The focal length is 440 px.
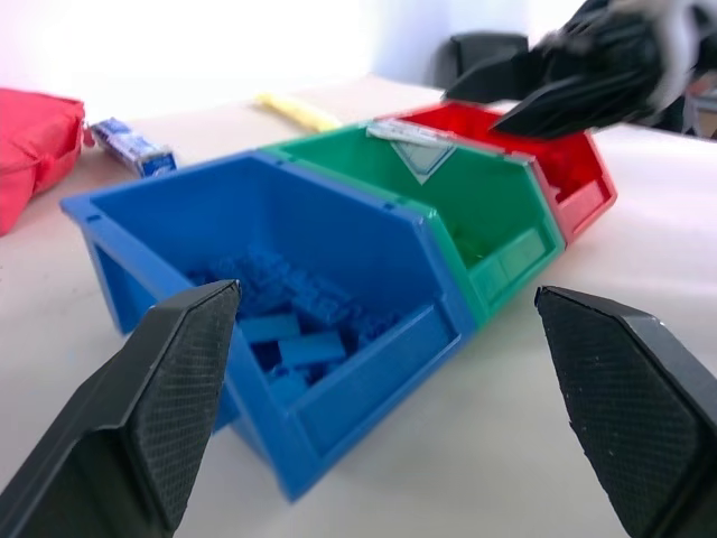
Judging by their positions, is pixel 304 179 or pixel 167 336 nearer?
pixel 167 336

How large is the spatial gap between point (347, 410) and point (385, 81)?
839 millimetres

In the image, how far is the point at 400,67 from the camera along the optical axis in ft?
2.971

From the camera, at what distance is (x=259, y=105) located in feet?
2.363

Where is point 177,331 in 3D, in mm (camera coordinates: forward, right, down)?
(70, -29, 10)

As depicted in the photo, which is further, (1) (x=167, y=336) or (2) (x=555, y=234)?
(2) (x=555, y=234)

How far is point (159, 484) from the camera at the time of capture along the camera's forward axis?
62 mm

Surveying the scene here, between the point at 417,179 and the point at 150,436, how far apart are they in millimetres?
307

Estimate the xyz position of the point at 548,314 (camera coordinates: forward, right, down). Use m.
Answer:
(0.098, 0.043, 0.010)

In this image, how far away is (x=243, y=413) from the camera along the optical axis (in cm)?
14.1

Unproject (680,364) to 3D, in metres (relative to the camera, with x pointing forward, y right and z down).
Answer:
(0.065, 0.048, 0.014)

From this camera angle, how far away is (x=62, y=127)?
1.300 ft

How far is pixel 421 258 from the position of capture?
213 millimetres

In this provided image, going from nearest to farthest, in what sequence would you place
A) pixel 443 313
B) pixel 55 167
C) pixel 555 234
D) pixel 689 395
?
pixel 689 395 < pixel 443 313 < pixel 555 234 < pixel 55 167

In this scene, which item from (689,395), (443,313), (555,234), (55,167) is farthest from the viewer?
(55,167)

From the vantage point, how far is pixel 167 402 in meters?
0.065

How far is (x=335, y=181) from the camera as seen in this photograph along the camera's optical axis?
0.837ft

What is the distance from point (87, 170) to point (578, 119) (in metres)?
0.455

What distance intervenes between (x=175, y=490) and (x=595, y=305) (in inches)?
3.13

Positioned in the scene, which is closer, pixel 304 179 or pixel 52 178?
pixel 304 179

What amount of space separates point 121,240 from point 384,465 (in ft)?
0.484

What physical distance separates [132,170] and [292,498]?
16.02 inches

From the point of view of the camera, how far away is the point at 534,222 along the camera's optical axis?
0.957ft
